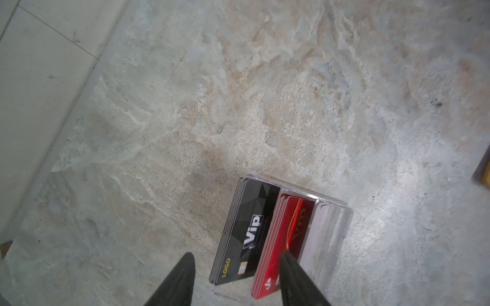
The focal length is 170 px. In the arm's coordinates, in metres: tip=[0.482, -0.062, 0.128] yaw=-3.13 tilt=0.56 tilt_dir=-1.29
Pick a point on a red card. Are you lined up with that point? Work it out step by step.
Red card: at (281, 238)
Spot straight below the gripper: (244, 232)
Offset right in the picture: about 0.031 m
Offset up in the picture: about -0.007 m
Picture right, in the arm's axes = (cos(yaw), sin(yaw)) = (cos(-3.13), sin(-3.13)) = (-1.000, -0.012)
Picture up, in the arm's axes = (-sin(yaw), cos(yaw)) = (0.012, -1.000)
Move = offset right * picture right + offset up * picture up = 0.031 * (-1.000, -0.012) + (-0.007) * (0.012, -1.000) = (-0.031, 0.007) m
New position = tip + move = (0.482, -0.062) + (-0.031, 0.007) = (0.451, -0.055) m
Length of the move = sqrt((-0.031)^2 + 0.007^2) = 0.032 m
Lined up (within 0.02 m)? 0.032 >= 0.02, so no
